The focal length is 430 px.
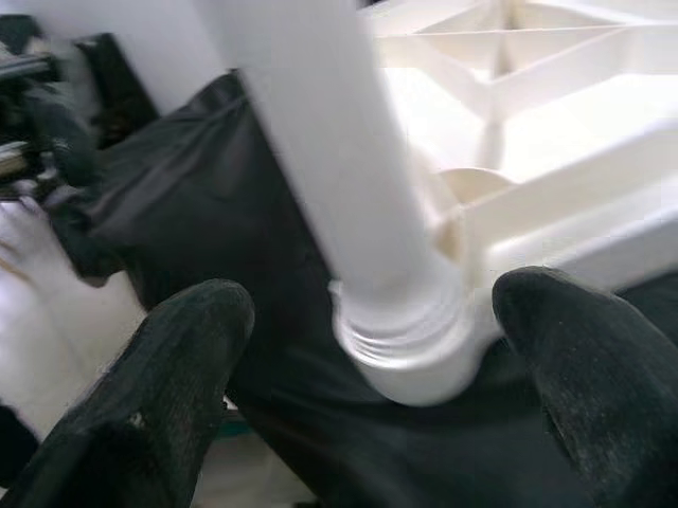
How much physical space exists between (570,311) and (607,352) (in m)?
0.010

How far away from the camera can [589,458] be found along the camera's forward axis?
67mm

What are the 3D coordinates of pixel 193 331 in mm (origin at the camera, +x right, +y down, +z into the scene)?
(-25, 14, 73)

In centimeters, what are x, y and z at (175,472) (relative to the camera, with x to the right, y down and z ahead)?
(-2.5, 3.4, 6.5)

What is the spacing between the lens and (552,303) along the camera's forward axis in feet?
0.259

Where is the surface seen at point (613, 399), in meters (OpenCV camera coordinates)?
(0.041, 0.022, 0.063)

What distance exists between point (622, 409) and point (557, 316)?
1.9cm

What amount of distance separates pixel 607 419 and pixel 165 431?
6.6 centimetres

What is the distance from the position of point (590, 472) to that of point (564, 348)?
0.019 meters

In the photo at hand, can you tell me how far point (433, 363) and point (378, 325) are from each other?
2.8 cm

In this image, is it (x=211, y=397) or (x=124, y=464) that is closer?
(x=124, y=464)

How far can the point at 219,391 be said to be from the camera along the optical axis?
3.32 inches

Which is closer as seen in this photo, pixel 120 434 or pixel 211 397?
pixel 120 434

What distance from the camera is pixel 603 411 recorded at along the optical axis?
2.56 inches

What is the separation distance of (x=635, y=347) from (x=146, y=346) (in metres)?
0.076

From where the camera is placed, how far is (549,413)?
0.279 ft

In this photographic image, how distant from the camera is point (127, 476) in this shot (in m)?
0.059

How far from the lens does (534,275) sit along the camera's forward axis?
8.9cm

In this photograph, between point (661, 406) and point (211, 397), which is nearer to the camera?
point (661, 406)

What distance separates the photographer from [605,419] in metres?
0.064

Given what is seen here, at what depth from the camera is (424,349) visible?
18.1cm
